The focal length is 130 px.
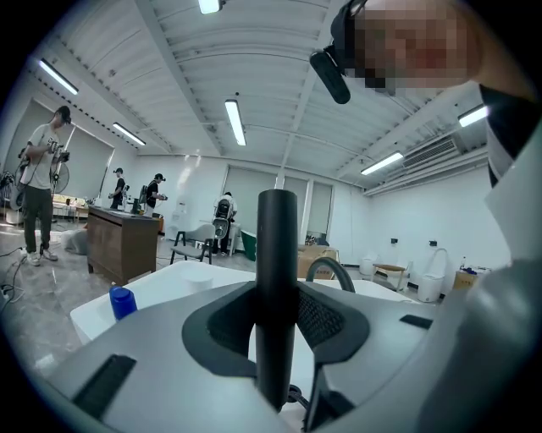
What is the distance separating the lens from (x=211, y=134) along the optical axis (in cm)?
261.5

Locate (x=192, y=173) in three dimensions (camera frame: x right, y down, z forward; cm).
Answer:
(-259.1, -145.6, 359.7)

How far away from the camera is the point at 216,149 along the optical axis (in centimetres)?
314.2

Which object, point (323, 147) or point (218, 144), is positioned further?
point (218, 144)

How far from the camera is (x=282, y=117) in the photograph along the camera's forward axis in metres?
2.055

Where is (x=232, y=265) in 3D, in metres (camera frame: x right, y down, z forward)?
(-0.847, 0.952, 2.497)

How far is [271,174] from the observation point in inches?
154.61

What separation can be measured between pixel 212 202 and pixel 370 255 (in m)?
5.074

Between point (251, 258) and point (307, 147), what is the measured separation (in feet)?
10.029

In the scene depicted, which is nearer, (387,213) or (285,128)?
(285,128)

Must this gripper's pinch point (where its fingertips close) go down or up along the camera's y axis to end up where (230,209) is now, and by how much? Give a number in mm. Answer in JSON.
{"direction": "up", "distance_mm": 270}

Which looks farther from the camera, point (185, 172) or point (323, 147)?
point (185, 172)

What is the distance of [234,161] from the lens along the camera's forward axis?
147.38 inches

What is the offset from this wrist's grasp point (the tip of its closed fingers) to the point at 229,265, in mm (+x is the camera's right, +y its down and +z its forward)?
(-916, 890, 2354)

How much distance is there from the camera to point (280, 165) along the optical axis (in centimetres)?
366.9

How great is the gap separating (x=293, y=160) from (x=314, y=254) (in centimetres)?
275.7

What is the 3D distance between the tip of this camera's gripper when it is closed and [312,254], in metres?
2.461

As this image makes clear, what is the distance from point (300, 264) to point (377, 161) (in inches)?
108.32

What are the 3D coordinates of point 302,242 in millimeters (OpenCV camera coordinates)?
(897, 719, 3873)

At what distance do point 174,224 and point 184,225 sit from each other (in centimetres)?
27.4

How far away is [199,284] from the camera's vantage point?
690mm

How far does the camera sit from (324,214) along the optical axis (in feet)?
13.191

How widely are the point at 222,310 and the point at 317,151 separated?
11.750 feet

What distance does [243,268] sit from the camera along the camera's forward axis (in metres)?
2.448

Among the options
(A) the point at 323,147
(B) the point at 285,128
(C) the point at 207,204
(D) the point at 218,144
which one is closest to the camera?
(B) the point at 285,128

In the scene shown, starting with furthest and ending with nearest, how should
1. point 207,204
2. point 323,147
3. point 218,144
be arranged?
1. point 207,204
2. point 218,144
3. point 323,147

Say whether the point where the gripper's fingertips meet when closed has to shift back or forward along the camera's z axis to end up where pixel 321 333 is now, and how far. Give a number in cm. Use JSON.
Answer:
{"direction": "back", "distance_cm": 4.6}
